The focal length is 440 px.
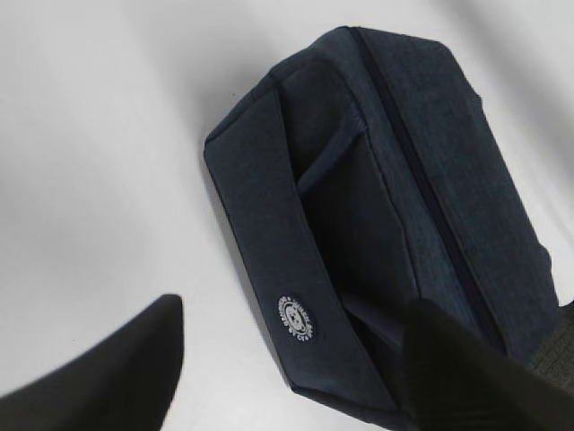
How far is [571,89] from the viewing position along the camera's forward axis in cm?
57.5

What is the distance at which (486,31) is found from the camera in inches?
21.67

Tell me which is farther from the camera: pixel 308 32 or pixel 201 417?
pixel 308 32

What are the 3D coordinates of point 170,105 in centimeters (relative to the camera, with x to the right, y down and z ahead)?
(-10.6, -8.7, 40.4)

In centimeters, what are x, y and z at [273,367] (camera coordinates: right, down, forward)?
(-1.1, 14.5, 38.5)

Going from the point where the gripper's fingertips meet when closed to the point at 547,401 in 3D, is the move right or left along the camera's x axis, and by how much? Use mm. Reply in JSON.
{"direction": "right", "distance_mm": 40}

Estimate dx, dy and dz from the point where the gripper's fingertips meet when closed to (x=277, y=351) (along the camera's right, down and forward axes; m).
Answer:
(-0.010, 0.098, 0.260)

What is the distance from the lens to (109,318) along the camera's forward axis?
0.35m

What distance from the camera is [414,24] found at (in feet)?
1.69

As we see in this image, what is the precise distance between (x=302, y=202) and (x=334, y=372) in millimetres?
125

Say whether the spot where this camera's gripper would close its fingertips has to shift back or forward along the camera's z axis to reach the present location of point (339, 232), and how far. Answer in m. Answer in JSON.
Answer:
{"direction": "forward", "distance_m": 0.138}

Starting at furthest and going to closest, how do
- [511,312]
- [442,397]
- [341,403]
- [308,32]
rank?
[308,32] → [341,403] → [511,312] → [442,397]

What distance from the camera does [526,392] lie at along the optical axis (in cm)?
7.5

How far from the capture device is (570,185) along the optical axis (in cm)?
54.0

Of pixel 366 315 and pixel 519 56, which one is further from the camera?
pixel 519 56

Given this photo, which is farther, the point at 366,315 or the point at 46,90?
the point at 46,90

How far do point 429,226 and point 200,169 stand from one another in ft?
0.77

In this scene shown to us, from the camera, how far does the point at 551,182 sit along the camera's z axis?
20.89 inches

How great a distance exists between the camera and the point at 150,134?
392 mm

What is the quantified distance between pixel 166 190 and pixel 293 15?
0.759 ft

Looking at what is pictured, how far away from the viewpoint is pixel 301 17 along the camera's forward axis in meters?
0.47

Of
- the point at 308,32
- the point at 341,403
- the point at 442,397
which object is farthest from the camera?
the point at 308,32

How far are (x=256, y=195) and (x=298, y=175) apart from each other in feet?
0.18

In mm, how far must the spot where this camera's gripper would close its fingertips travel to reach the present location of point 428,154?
150

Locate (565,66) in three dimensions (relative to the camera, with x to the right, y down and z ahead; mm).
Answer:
(363, -174, 580)

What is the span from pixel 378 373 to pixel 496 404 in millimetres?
209

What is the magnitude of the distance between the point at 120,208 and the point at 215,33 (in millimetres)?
194
